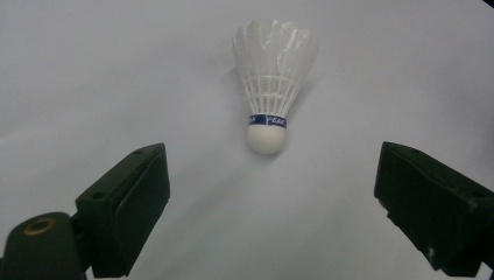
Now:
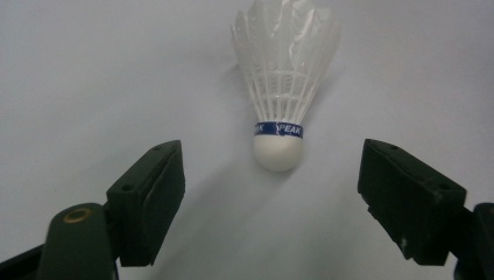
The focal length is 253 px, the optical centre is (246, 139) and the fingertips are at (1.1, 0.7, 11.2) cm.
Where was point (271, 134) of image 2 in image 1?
[261, 124]
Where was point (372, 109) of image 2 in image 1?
[345, 108]
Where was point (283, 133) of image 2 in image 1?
[271, 123]
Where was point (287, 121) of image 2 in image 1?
[274, 115]
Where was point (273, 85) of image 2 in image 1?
[264, 86]
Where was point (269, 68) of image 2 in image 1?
[261, 73]
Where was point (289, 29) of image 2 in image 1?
[278, 44]
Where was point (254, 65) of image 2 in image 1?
[249, 70]
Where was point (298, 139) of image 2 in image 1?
[283, 128]
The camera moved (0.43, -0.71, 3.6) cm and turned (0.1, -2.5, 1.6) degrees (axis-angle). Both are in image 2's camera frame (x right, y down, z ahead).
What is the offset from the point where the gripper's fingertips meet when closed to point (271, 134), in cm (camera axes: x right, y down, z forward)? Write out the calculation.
Same point in image 1: (261, 124)
Lens distortion: small
Corrected for the turn = (261, 124) rotated by (-0.1, 2.5, -1.6) degrees = (272, 124)
Parallax in y = 124 - 134 = -10 px
Pixels from centre = 124 - 139 = -15 px
Depth = (focal length * move down - pixels from centre * move ahead) / parallax = (253 * (-0.71) - (-15) * 3.6) / (-10) = (-179.63 - (-54)) / (-10) = -125.63 / (-10) = 12.6 cm
Right of the camera = (x - centre x) * depth / focal length = (271 - 246) * 12.6 / 253 = 1.2 cm
Down from the camera = (y - centre y) * depth / focal length = (134 - 139) * 12.6 / 253 = -0.2 cm
Offset = (right, down, depth) - fingertips = (1.2, -0.2, 12.6) - (1.1, 0.7, 11.2) = (0.1, -0.9, 1.4) cm
Between the fingers? no
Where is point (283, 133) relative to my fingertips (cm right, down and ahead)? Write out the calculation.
Same point in image 1: (271, 123)
Lens distortion: small
Corrected for the turn = (271, 123) rotated by (-0.1, 2.5, -1.6) degrees = (282, 123)
Parallax in y = 123 - 133 = -10 px
Pixels from centre = 123 - 139 = -16 px
Depth = (focal length * move down - pixels from centre * move ahead) / parallax = (253 * (-0.71) - (-16) * 3.6) / (-10) = (-179.63 - (-57.6)) / (-10) = -122.03 / (-10) = 12.2 cm
Right of the camera = (x - centre x) * depth / focal length = (283 - 246) * 12.2 / 253 = 1.8 cm
Down from the camera = (y - centre y) * depth / focal length = (133 - 139) * 12.2 / 253 = -0.3 cm
Offset = (right, down, depth) - fingertips = (1.8, -0.3, 12.2) - (1.1, 0.7, 11.2) = (0.7, -1.0, 1.0) cm
Between the fingers? maybe
